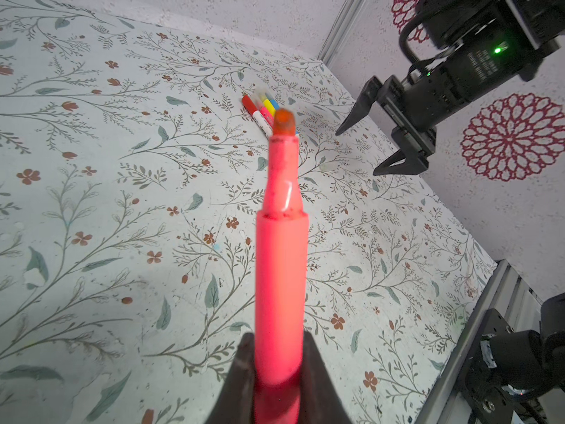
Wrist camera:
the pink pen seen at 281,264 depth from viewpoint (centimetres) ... 6
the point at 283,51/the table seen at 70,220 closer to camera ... table seen at 70,220
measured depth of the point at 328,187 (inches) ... 17
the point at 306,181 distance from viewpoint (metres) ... 0.40
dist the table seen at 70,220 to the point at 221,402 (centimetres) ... 25
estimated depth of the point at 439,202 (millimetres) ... 585
